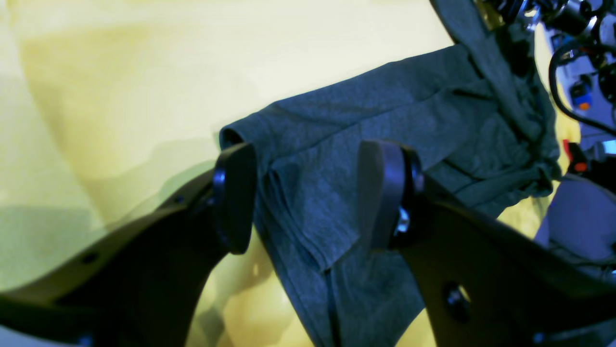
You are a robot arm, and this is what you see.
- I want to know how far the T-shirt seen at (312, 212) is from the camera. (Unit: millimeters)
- It's roughly 157 millimeters from the lens.
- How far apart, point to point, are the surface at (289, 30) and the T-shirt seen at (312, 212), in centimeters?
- approx 12 centimeters
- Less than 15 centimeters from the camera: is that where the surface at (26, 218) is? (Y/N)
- Y
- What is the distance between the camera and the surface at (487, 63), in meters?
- Around 0.33 meters.
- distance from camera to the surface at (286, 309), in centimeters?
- I'd estimate 15 centimeters.
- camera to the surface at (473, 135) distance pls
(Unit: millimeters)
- It's about 287 millimeters away.
